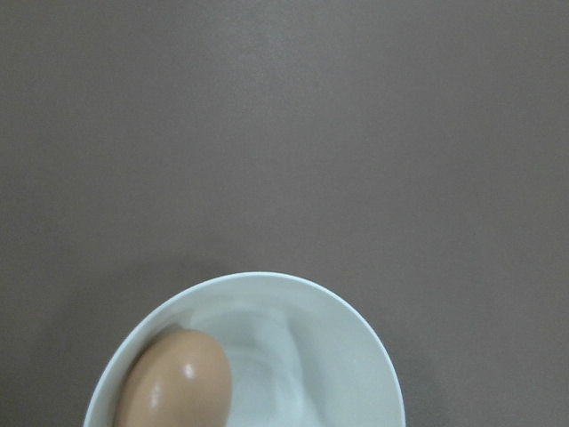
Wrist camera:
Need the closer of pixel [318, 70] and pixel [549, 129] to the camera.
Pixel [318, 70].
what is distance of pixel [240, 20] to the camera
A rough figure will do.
~24 centimetres.
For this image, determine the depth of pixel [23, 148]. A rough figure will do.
~19 centimetres.
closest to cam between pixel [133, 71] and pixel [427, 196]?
Pixel [133, 71].
